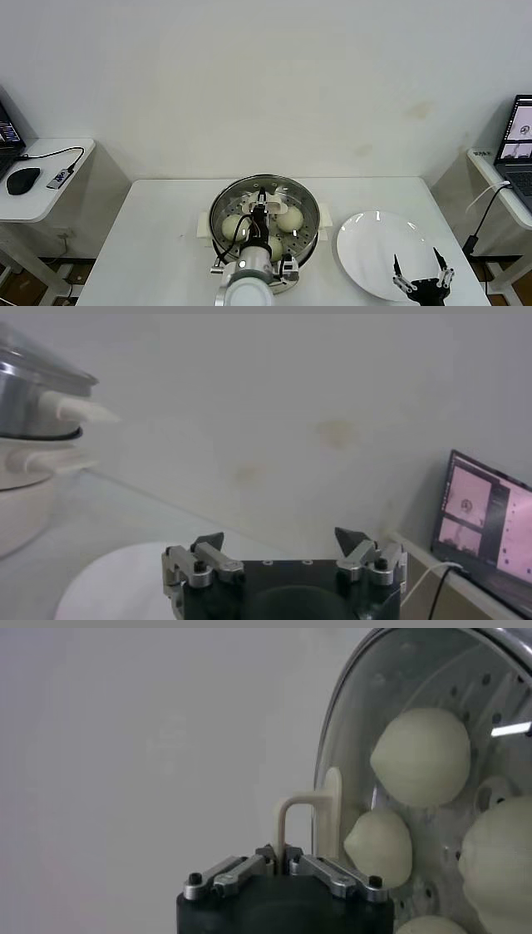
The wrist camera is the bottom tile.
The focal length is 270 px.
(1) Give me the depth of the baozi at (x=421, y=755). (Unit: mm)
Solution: approximately 201 mm
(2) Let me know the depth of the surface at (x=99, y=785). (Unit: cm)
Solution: approximately 50.4 cm
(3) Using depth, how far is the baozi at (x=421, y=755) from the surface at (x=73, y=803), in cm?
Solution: approximately 55.9 cm
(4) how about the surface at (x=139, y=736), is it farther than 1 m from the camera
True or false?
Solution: false
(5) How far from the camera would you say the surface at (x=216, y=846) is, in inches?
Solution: approximately 20.6 in
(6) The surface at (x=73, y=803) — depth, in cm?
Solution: approximately 49.8 cm
